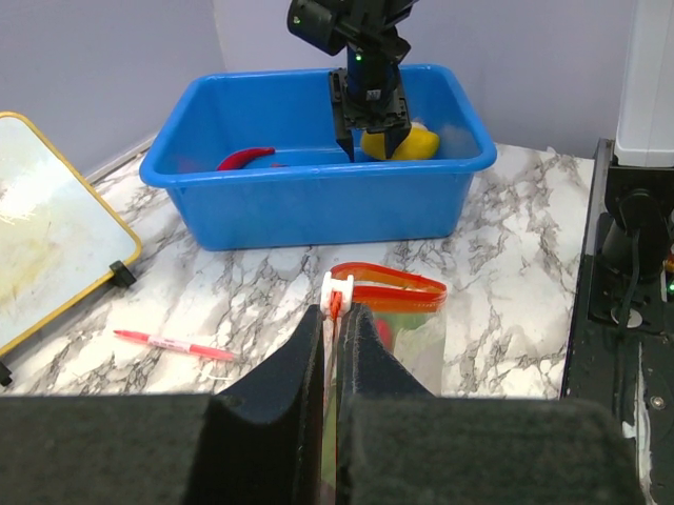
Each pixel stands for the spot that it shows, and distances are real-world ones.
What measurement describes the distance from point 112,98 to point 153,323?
461 millimetres

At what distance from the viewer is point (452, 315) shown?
0.483 metres

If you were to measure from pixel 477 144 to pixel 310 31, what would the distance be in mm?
227

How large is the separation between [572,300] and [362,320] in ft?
1.447

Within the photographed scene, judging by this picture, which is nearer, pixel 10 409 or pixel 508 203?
pixel 10 409

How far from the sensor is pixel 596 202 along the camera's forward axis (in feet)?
2.024

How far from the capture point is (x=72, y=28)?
2.241 feet

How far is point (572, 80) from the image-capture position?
0.699 metres

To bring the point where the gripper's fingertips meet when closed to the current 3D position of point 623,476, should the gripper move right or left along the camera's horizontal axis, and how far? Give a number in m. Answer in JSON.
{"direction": "right", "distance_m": 0.019}

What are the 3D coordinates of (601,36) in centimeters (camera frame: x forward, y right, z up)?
(64.5, 38.7, 31.6)

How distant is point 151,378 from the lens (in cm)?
44.6

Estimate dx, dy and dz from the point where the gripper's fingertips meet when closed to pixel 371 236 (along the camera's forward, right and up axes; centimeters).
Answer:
(41.8, 4.3, 4.1)

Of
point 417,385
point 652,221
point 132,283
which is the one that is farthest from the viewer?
point 132,283

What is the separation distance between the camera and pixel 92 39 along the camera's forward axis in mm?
714

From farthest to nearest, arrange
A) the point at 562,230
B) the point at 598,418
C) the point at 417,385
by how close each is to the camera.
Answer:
the point at 562,230
the point at 417,385
the point at 598,418

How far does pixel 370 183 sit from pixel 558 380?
27.2 cm

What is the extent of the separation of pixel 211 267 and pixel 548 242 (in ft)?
1.376

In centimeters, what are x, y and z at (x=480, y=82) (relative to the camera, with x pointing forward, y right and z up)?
(76.7, 24.6, 29.0)

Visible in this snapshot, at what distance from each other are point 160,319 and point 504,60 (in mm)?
643

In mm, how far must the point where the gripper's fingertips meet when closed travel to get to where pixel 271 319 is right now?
356

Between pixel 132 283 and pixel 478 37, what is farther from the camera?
pixel 478 37

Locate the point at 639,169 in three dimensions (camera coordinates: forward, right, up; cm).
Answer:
(41.0, 28.3, 7.7)

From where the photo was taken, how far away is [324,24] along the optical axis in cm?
50.1

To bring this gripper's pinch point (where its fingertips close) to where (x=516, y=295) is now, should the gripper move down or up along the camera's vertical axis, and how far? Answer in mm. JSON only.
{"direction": "down", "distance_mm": 27}

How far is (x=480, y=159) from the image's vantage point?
1.574 feet

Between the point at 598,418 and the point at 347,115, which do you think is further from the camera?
the point at 347,115

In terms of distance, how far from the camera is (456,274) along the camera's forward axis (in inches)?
20.81
